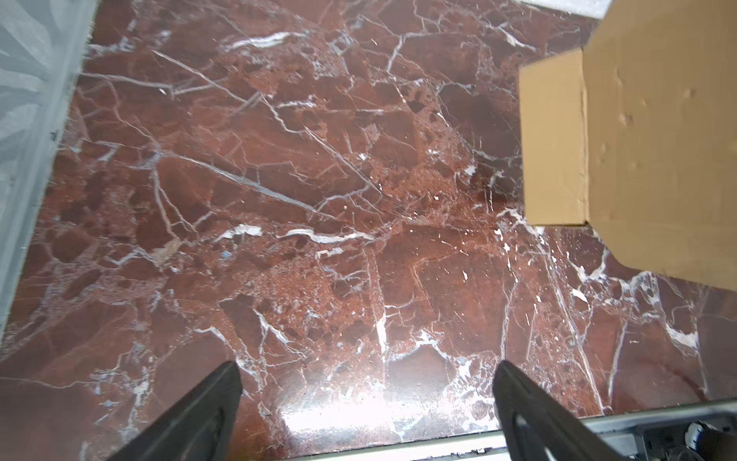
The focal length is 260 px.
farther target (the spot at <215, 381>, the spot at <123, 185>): The spot at <123, 185>
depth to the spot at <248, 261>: 12.5 inches
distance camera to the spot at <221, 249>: 12.4 inches
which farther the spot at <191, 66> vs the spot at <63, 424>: The spot at <191, 66>
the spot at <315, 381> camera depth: 11.9 inches
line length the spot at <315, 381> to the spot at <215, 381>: 9.8 inches
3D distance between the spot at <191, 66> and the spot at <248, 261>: 10.8 inches
